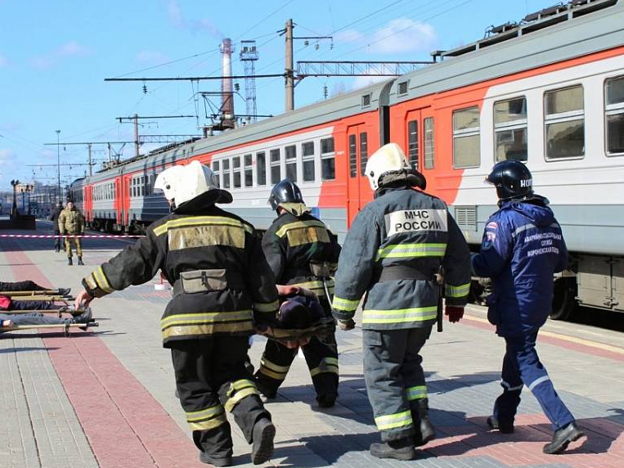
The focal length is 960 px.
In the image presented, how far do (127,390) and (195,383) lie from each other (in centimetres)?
237

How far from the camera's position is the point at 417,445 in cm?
588

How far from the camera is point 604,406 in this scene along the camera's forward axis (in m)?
7.14

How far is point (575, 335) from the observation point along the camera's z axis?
428 inches

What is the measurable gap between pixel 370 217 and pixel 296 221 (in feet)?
5.12

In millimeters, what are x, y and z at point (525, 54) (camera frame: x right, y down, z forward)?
(2668, -2245, 12053)

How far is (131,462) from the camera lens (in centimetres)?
560

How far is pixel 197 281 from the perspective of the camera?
18.2ft

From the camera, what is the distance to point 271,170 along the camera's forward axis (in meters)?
21.7

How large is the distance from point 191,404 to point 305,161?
14153mm

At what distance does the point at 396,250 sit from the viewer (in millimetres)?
5692

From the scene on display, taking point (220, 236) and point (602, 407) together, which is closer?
point (220, 236)

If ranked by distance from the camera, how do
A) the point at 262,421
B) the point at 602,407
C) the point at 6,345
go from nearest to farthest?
the point at 262,421, the point at 602,407, the point at 6,345

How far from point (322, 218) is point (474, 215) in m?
5.53

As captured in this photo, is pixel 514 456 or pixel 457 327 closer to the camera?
pixel 514 456

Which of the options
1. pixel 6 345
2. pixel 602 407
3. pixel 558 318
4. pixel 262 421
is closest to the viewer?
pixel 262 421

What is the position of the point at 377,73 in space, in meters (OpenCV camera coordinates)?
(2.37, -5.83, 34.80)

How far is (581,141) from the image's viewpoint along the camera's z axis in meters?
11.1

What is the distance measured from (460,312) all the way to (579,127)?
5.79 meters

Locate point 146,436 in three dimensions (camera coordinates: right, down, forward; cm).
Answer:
(-108, 133, 623)

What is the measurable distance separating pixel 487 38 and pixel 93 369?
758cm

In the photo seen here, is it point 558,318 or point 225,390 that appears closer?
point 225,390

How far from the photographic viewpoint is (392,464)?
18.4 ft
